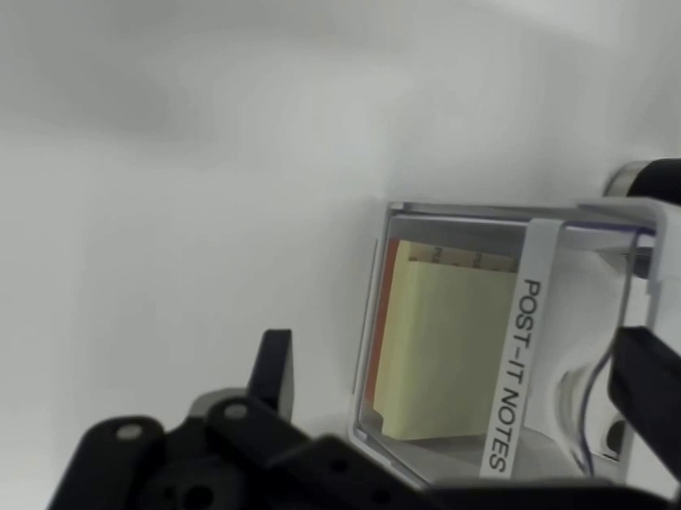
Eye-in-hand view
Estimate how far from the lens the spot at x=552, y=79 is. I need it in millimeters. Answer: 325 millimeters.
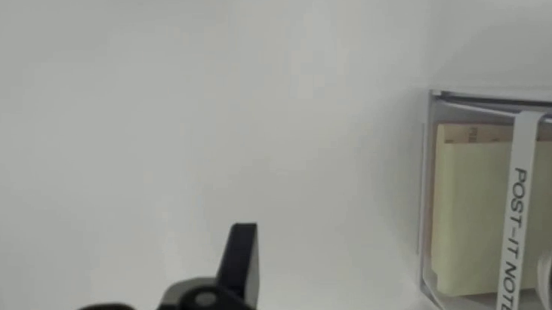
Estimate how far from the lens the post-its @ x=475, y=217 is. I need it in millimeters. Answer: 253 millimeters.
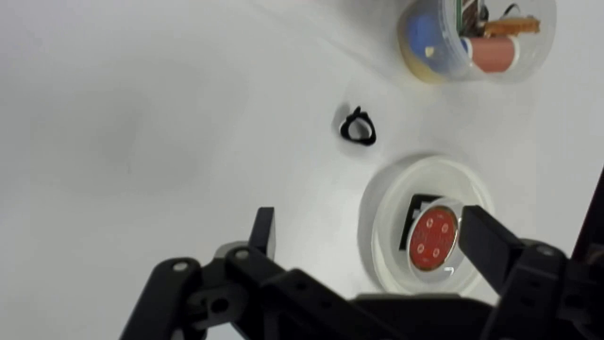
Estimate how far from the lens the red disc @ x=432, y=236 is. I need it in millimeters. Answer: 318 millimeters.
